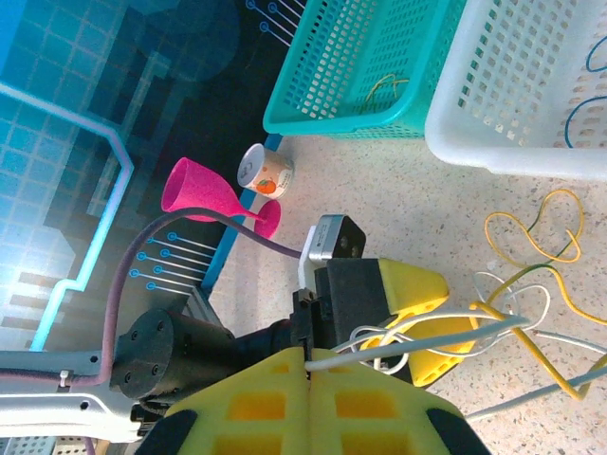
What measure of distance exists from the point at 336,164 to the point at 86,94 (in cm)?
40.9

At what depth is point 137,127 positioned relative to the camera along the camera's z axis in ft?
2.062

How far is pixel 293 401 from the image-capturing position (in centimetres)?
6.7

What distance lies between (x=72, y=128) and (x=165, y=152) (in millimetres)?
145

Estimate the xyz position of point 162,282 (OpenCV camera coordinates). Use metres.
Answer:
(-0.285, 0.104, 0.743)

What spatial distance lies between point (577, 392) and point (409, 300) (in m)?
0.146

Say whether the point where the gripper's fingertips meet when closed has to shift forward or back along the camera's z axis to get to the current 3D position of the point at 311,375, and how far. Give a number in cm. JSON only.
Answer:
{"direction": "back", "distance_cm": 1.7}

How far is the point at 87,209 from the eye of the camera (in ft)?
2.082

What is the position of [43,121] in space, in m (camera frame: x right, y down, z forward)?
(-0.402, -0.168, 0.564)

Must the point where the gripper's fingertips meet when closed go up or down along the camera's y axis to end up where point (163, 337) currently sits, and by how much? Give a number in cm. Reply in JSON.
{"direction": "down", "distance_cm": 3.1}

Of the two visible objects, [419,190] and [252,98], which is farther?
[252,98]

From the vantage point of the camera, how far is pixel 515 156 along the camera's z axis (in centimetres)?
21.7

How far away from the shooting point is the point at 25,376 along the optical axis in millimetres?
260

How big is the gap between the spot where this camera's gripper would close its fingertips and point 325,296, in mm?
136

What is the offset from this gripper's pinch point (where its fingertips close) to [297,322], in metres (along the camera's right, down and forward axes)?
(-0.006, 0.023, 0.142)

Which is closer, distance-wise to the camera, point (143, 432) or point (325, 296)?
point (325, 296)

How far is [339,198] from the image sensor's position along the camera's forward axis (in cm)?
49.9

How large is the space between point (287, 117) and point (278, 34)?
11.15 inches

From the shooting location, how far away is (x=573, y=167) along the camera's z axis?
7.55 inches

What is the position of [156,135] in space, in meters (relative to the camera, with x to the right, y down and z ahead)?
(-0.259, -0.169, 0.647)

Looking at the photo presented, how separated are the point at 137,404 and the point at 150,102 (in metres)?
0.512

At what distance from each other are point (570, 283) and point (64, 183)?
2.254 feet

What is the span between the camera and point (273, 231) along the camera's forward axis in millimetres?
600

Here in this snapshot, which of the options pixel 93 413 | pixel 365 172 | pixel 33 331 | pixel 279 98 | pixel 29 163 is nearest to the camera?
pixel 93 413

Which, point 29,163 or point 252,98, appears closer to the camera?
point 29,163

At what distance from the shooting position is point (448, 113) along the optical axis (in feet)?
0.896

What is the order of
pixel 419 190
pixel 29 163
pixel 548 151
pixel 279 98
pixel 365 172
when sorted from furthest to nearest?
pixel 29 163 > pixel 279 98 > pixel 365 172 > pixel 419 190 > pixel 548 151
